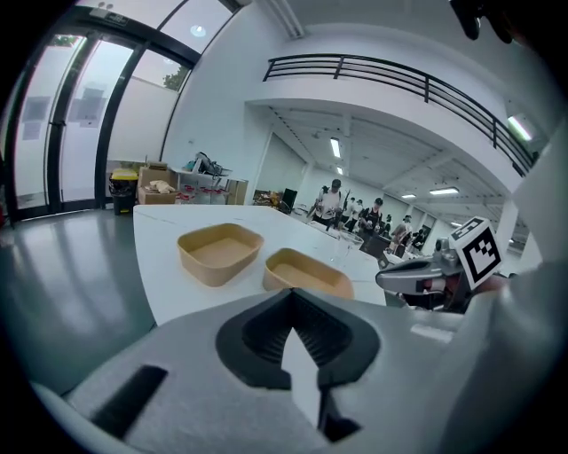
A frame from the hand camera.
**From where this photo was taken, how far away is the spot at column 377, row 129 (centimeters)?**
about 196.4 cm

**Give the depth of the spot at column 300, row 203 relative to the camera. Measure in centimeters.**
about 510.6 cm

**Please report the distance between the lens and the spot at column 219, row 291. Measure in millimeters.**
about 179 mm

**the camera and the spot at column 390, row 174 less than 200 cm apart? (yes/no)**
no

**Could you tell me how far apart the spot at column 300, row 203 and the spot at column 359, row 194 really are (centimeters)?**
about 238.4 cm

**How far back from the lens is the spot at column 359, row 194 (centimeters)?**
about 482.5 cm

